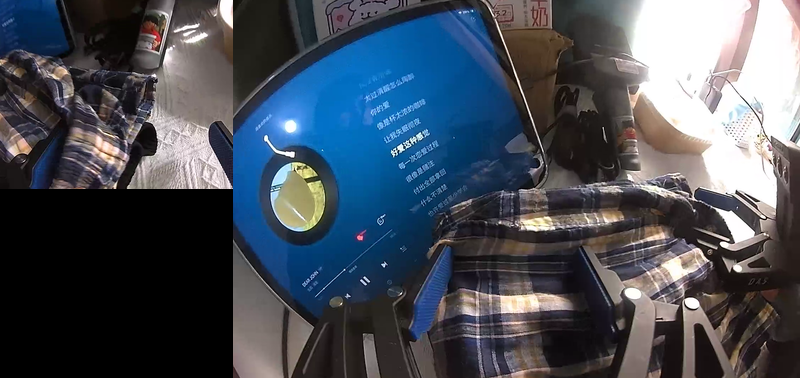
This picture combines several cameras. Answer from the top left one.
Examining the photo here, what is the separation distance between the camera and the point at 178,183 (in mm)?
117

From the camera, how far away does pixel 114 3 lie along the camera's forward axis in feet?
0.711

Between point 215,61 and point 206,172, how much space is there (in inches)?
4.84

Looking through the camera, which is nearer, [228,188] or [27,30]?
[228,188]

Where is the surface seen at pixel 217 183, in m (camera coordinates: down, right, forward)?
(0.074, 0.075, 0.104)

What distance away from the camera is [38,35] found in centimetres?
22.2

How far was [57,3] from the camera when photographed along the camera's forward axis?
202mm

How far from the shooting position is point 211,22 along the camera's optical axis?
0.208m

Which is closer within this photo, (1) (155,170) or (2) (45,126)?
(2) (45,126)

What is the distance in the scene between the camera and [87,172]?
0.264 feet

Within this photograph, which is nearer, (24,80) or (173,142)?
(24,80)

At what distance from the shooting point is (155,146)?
0.134m

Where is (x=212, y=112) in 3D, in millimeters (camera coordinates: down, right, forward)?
(19, 87, 140)

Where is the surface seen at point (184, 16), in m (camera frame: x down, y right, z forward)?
(-0.123, 0.104, 0.235)

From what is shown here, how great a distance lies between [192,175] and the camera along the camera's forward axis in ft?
0.382

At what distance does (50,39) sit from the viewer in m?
0.223

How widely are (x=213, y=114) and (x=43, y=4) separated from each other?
0.824 feet

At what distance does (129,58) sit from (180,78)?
0.197ft

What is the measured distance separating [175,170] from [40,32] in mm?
238

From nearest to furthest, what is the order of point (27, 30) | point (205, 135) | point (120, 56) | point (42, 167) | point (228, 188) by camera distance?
1. point (42, 167)
2. point (228, 188)
3. point (205, 135)
4. point (120, 56)
5. point (27, 30)

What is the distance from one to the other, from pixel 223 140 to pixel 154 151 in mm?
64

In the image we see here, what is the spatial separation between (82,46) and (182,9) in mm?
178

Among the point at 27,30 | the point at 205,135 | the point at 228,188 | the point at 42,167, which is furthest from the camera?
the point at 27,30
